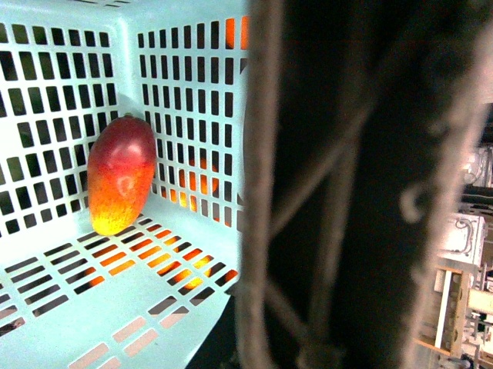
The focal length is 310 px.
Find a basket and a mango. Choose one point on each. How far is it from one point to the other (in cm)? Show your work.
Basket: pixel (45, 116), depth ≈ 25.3 cm
Mango: pixel (120, 176), depth ≈ 27.8 cm
Difference in the image plane ≈ 7.2 cm
Depth difference = 27.8 − 25.3 = 2.5 cm
Total distance = √(difference in the image plane² + depth difference²) = √(7.2² + 2.5²) = 7.6 cm
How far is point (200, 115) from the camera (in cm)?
27.2
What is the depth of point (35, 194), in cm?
26.9
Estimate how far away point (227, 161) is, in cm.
27.1
